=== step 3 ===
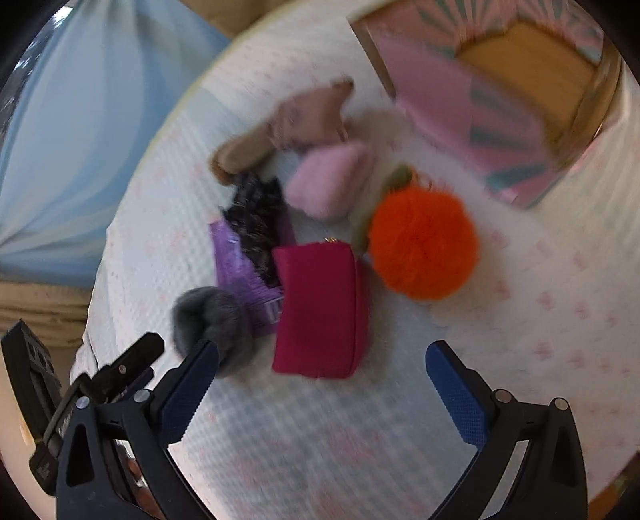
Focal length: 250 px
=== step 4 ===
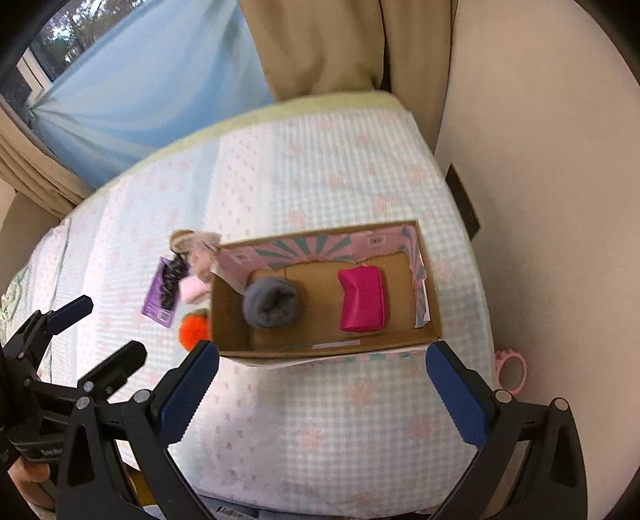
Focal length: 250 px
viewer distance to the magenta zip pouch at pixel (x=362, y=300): 14.0 inches
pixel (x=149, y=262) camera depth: 20.6 inches
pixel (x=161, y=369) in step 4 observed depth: 16.6 inches
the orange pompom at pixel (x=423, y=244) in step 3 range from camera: 5.0 inches
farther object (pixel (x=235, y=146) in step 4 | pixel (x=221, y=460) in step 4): pixel (x=235, y=146) in step 4
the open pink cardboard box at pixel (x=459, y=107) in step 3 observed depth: 4.7 inches
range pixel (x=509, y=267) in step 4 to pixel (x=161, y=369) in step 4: 32.6 inches
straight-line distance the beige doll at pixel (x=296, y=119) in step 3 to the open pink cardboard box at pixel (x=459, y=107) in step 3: 5.3 inches
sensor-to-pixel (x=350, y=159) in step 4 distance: 20.1 inches
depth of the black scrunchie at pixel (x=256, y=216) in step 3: 9.0 inches
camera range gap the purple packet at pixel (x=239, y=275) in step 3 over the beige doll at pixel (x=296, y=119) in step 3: 2.8 inches
